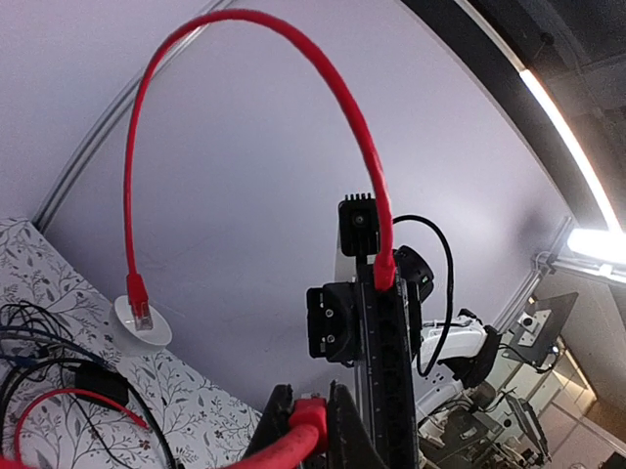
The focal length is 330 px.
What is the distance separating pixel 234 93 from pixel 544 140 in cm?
256.1

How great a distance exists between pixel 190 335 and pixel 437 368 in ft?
1.662

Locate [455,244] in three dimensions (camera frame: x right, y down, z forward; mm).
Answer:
(347, 36, 745)

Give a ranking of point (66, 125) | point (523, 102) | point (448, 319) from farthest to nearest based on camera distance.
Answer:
1. point (523, 102)
2. point (66, 125)
3. point (448, 319)

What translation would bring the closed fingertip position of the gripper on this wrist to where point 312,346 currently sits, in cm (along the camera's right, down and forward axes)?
(0.2, 5.2, 19.1)

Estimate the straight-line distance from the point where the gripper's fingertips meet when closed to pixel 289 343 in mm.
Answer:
643

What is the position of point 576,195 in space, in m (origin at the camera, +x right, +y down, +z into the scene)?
(2.301, -0.293, 2.232)

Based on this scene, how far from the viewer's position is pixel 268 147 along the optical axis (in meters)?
0.659

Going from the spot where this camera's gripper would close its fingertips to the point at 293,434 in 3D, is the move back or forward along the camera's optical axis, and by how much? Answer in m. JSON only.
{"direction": "back", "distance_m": 0.029}

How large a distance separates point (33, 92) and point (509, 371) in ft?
14.332

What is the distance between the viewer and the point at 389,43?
67.9 centimetres

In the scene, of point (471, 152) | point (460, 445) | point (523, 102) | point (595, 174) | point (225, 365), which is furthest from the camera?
point (523, 102)

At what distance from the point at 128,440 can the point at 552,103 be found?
2397 millimetres

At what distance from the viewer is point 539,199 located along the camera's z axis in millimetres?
778

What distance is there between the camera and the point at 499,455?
7.873 feet

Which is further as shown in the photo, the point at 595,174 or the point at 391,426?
the point at 595,174

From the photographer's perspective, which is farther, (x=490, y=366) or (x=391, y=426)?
(x=490, y=366)

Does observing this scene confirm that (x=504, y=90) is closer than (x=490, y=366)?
No

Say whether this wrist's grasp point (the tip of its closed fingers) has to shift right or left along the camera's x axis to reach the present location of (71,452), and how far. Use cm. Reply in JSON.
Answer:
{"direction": "left", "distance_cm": 26.5}

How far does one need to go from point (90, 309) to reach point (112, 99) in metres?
0.416

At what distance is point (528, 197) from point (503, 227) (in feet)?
0.410

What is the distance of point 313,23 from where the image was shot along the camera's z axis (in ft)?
2.122

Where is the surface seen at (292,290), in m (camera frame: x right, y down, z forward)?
(-0.036, 0.128, 0.694)

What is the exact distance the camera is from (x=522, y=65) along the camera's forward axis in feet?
5.146

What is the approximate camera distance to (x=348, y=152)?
686mm

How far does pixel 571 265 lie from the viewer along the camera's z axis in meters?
0.641

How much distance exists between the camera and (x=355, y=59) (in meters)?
0.670
